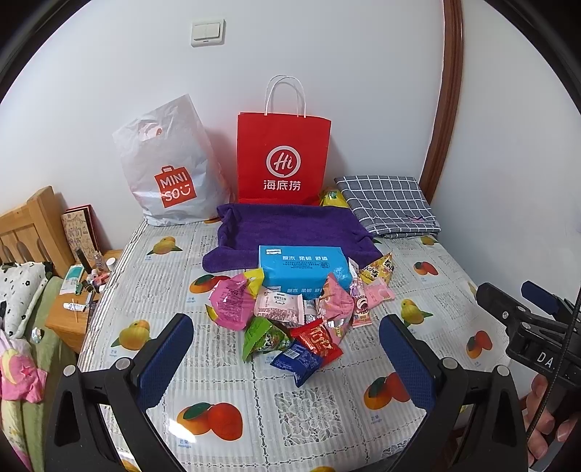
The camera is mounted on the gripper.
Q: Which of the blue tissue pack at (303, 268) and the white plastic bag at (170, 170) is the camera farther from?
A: The white plastic bag
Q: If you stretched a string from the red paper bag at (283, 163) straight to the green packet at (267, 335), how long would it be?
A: 41.3 centimeters
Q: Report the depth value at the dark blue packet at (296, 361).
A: 26.2 centimeters
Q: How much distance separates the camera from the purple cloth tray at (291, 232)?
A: 54.7 centimeters
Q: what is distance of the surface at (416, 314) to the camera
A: 36.7 centimeters
